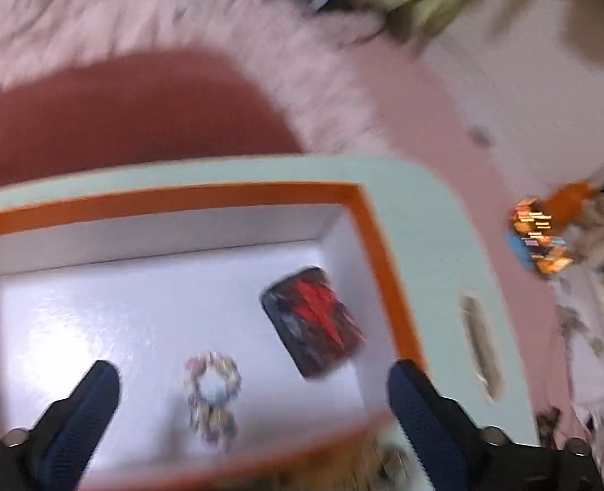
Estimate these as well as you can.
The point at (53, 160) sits 7.6 inches from the camera.
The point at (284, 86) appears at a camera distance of 19.3 inches.
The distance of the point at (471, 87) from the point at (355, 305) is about 32.9 inches.
